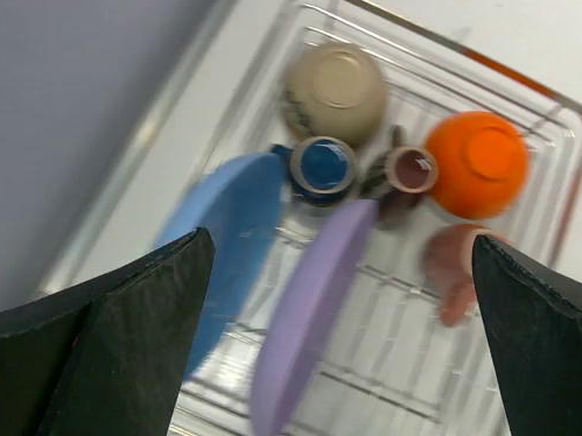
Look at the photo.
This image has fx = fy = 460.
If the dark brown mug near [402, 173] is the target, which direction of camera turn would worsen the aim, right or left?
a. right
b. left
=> b. left
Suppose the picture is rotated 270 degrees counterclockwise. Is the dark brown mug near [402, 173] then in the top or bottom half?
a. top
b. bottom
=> b. bottom
